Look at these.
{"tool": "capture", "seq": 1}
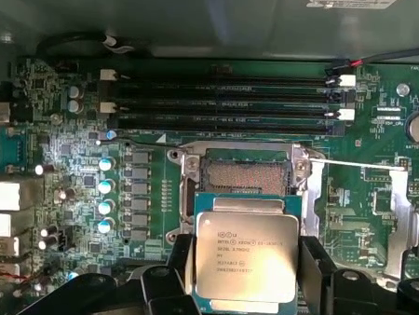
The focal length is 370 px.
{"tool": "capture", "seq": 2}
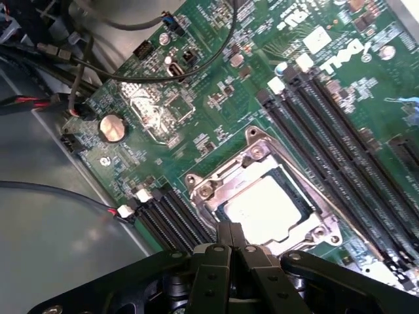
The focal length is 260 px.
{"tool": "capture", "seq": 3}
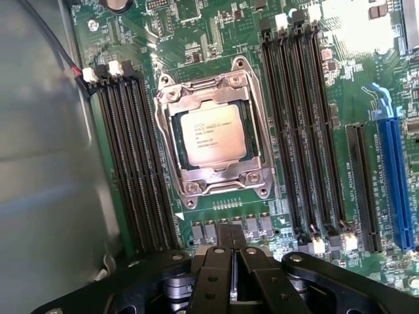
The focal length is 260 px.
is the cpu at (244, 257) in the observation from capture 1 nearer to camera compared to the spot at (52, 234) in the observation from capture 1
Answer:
yes
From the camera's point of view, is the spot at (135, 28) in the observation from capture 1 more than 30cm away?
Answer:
no
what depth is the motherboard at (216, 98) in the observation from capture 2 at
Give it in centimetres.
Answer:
17.7
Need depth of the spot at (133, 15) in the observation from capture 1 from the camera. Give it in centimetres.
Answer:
16.5
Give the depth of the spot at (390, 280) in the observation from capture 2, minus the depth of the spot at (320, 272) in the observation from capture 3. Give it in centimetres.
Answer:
8.7
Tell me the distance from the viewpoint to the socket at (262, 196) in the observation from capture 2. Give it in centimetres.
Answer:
17.6
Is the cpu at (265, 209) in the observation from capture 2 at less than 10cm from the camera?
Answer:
no
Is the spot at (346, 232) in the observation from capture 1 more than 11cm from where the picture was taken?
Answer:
yes
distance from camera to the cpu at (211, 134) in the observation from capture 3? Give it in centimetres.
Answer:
18.2
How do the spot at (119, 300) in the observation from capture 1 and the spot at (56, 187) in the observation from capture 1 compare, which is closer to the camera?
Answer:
spot at (119, 300) in the observation from capture 1
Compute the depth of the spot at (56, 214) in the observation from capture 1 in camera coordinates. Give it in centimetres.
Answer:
25.4
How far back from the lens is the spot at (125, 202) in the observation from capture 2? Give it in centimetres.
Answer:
20.5
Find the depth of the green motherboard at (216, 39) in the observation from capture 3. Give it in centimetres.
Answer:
18.2
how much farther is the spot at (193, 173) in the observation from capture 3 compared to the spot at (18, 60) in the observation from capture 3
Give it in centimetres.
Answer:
4.5
